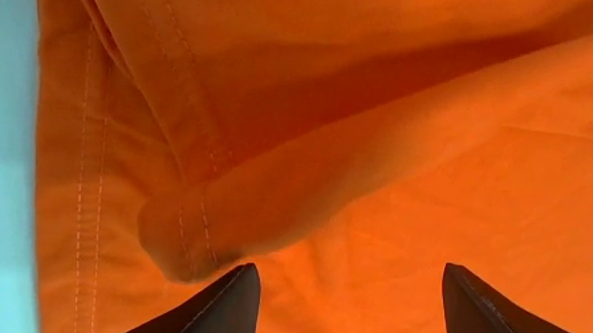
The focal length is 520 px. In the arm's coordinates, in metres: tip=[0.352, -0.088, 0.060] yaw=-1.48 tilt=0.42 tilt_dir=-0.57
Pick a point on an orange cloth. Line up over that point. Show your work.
Orange cloth: pixel (344, 88)
Spot straight below the gripper: (314, 196)
Gap right in the picture ≈ 0.010 m
Gap up in the picture ≈ 0.041 m
Picture right, in the arm's axes = (cos(yaw), sin(yaw)) = (cos(-1.48), sin(-1.48)) = (0.091, -0.996)
Picture up, in the arm's axes = (-sin(yaw), cos(yaw)) = (0.996, 0.091)
Move = gap right × picture right + gap up × picture up = 0.010 × (0.091, -0.996) + 0.041 × (0.996, 0.091) = (0.042, -0.006) m
Goal = tip + move = (0.352, -0.088) + (0.042, -0.006) = (0.394, -0.094) m
Length of the move = √(0.042² + (-0.006)²) = 0.042 m
Lined up to begin with (within 0.02 m)? 0.042 ≥ 0.02, so no
